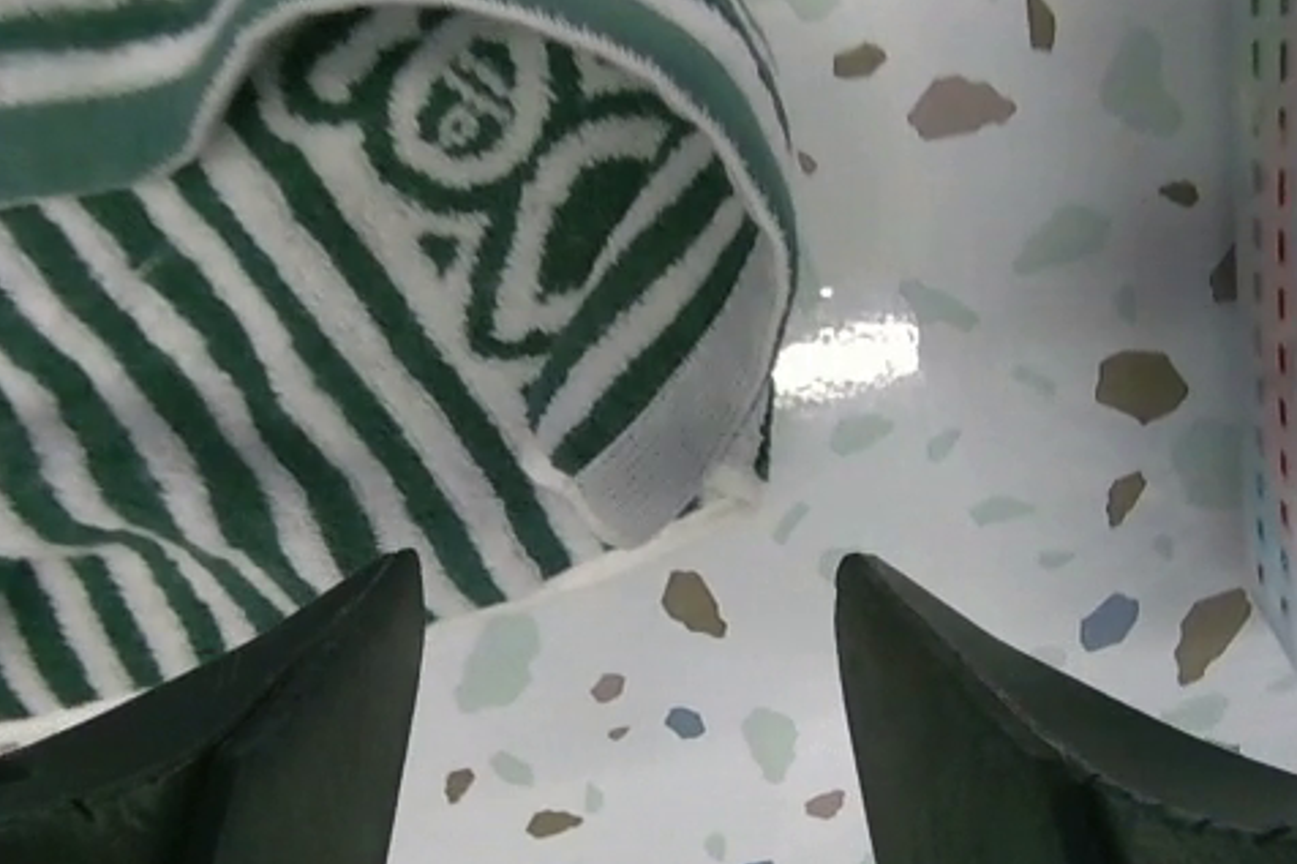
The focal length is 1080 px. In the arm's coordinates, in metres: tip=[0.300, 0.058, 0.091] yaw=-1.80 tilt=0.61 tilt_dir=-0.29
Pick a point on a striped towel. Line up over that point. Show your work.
Striped towel: pixel (268, 192)
Going straight down, the gripper lands at: (619, 481)
Error right in the image ≈ -0.067 m
Error up in the image ≈ 0.050 m
Image right, in the arm's axes = (cos(yaw), sin(yaw)) = (cos(-1.80), sin(-1.80)) = (-0.227, -0.974)
Image up, in the arm's axes = (-sin(yaw), cos(yaw)) = (0.974, -0.227)
Move = error right · image right + error up · image up = -0.067 · (-0.227, -0.974) + 0.050 · (0.974, -0.227) = (0.064, 0.054) m
Goal = tip + move = (0.300, 0.058) + (0.064, 0.054) = (0.364, 0.112) m
Length of the move = √(0.064² + 0.054²) = 0.084 m
Lined up before moving (within 0.02 m)? 0.084 ≥ 0.02, so no
